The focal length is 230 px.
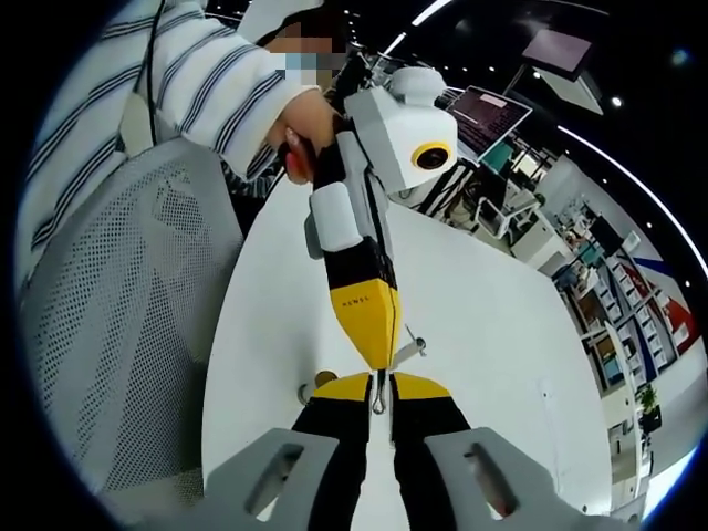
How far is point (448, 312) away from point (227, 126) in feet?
1.268

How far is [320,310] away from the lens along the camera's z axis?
0.900ft

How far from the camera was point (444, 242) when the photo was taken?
1.743 feet

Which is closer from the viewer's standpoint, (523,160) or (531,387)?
(531,387)

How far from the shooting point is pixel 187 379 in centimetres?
16.8

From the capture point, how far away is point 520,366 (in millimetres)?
371

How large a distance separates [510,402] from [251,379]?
39.2 centimetres

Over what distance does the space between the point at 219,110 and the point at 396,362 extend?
0.292 m

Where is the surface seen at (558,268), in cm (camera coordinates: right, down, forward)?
(306.6, -4.0, 289.5)

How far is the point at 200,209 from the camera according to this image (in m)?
0.204

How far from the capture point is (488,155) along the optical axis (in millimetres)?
1470

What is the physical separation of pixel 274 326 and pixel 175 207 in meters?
0.166

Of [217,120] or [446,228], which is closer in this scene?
[217,120]

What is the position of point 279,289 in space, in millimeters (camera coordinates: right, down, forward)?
(-107, 22, 266)

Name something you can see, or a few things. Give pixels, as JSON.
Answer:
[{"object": "thin wire cotter pin", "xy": [378, 399]}, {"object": "grey mesh chair", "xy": [123, 288]}]

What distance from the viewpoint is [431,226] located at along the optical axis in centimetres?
55.8

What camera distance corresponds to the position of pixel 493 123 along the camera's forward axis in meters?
0.493

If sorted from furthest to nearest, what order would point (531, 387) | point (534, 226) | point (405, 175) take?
point (534, 226)
point (531, 387)
point (405, 175)
